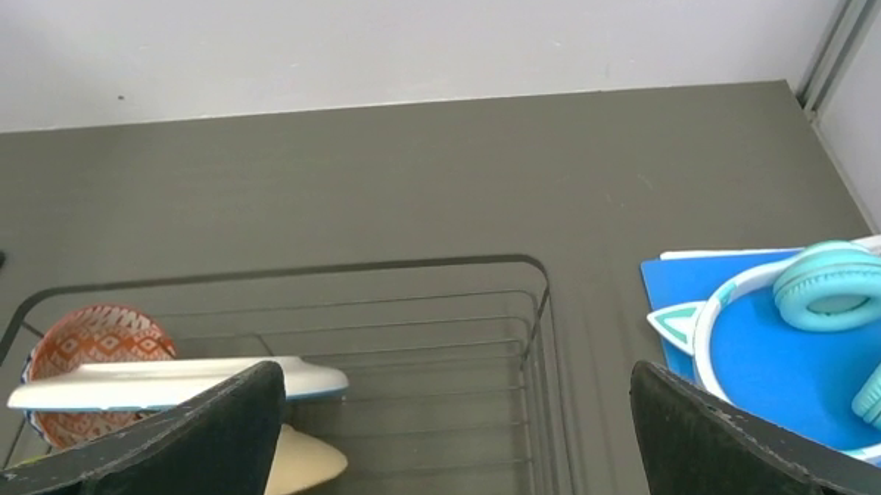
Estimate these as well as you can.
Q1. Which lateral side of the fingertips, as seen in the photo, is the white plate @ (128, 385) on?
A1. left

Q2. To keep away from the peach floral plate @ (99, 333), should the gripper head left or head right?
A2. right

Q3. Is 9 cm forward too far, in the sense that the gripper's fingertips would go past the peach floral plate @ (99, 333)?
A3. no

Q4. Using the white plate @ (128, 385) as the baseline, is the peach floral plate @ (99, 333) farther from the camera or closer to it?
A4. farther

